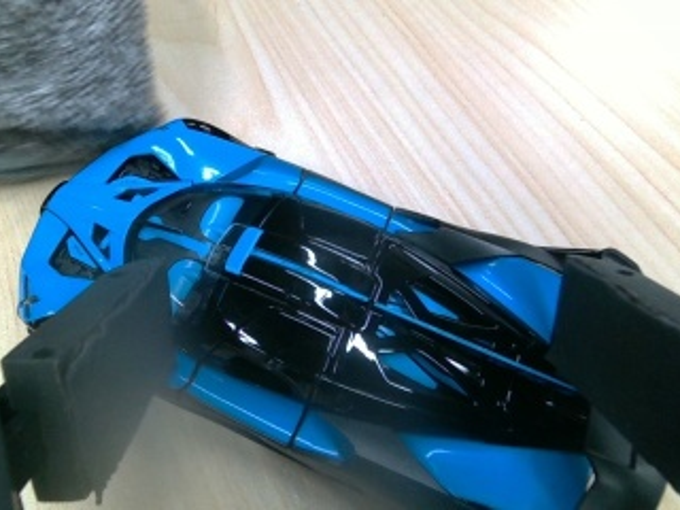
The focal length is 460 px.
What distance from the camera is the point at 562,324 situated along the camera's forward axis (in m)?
0.084

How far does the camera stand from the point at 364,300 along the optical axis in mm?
86

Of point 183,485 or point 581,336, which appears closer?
point 581,336

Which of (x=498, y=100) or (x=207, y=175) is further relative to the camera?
(x=498, y=100)

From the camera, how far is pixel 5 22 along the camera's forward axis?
113mm

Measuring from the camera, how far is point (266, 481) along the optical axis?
4.24 inches

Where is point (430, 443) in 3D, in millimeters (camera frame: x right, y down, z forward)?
(15, 32, 78)

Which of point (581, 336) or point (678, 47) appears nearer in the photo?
point (581, 336)

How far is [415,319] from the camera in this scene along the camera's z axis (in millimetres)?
86

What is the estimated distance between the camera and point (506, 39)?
7.27 inches

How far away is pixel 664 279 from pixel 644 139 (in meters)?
0.055

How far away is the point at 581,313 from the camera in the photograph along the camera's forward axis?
0.080 m

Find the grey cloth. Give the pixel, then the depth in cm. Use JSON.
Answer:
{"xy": [1, 73], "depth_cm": 11.7}

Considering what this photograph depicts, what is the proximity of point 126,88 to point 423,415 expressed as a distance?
115mm

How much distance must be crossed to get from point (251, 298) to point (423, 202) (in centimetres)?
7.8

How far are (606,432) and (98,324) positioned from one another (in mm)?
83

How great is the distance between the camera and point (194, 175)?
0.104 metres

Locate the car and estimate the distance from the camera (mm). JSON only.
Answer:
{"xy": [319, 319], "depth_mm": 84}

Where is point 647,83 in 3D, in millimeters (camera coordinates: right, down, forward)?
(116, -65, 178)
